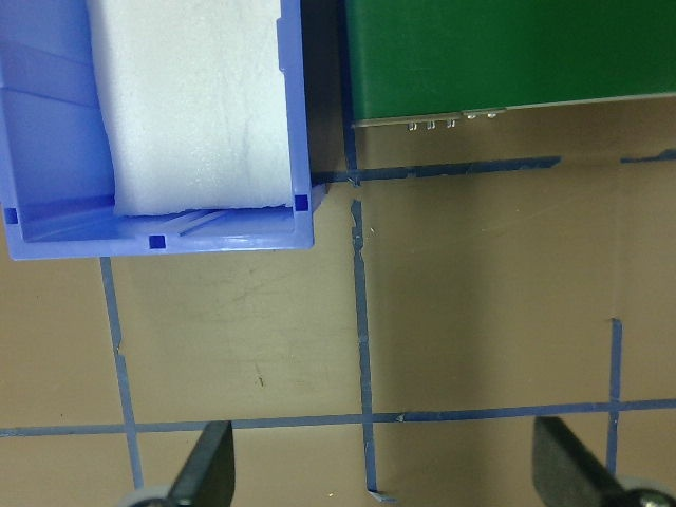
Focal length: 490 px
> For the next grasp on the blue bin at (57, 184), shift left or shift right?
left
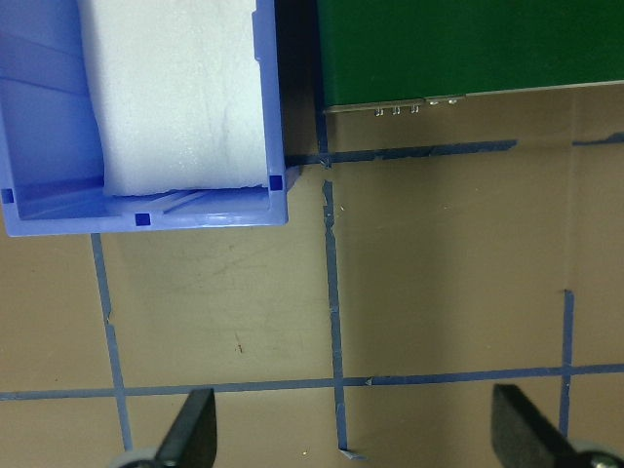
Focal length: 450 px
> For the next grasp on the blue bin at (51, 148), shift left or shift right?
left
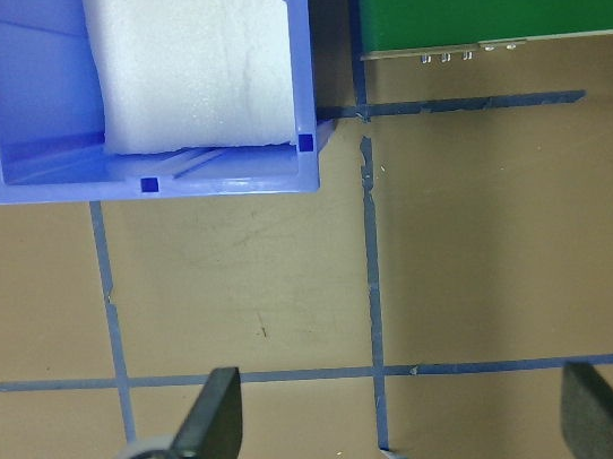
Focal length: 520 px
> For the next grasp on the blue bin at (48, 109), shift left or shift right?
left
